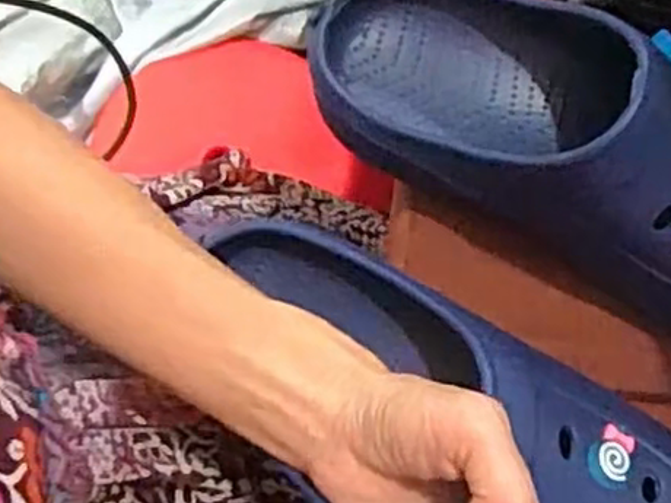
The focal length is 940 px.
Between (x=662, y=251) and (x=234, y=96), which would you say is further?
(x=234, y=96)

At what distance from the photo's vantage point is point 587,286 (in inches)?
15.97

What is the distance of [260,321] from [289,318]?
11 millimetres

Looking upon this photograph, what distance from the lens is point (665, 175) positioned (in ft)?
1.122

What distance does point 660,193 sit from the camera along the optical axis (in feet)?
1.128

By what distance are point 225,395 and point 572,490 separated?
13.4 centimetres

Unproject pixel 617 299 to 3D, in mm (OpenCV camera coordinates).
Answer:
(124, 21, 400)

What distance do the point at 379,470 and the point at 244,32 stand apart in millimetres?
662

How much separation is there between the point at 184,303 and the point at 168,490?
0.425 feet

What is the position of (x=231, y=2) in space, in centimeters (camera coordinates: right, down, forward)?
(-9.7, -24.0, 93.2)

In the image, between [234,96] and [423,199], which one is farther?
[234,96]

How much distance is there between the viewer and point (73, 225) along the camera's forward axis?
36.6cm

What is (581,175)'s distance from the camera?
34.8 centimetres

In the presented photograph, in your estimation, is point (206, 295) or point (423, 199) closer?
point (206, 295)

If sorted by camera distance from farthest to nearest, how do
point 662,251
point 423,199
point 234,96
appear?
point 234,96 → point 423,199 → point 662,251

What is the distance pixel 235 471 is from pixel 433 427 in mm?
193

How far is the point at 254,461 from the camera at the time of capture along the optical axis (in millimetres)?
492

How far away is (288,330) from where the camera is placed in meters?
0.356

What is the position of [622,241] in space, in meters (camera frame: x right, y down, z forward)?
(0.115, -0.004, 0.365)

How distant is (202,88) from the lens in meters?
0.925

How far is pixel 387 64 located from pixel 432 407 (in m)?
0.180

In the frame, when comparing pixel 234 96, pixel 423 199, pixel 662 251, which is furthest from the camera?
pixel 234 96

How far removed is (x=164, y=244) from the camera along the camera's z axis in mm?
368
